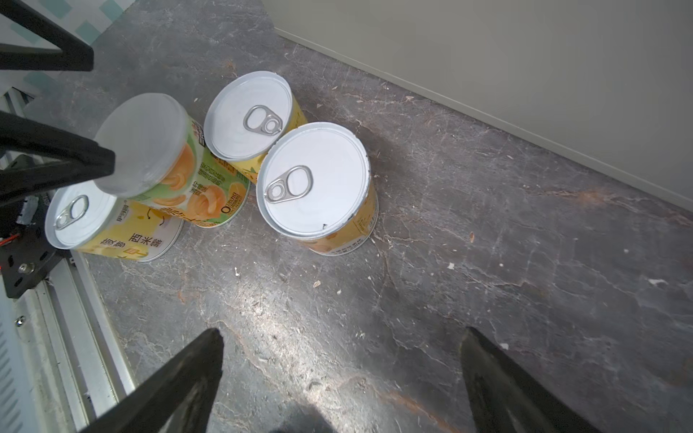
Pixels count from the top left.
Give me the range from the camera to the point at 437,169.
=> ~19.8 cm
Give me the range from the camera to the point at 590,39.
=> ~11.7 cm
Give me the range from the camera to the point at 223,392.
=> ~18.4 cm
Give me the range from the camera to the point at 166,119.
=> ~16.9 cm
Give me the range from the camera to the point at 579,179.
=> ~17.1 cm
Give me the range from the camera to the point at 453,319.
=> ~16.3 cm
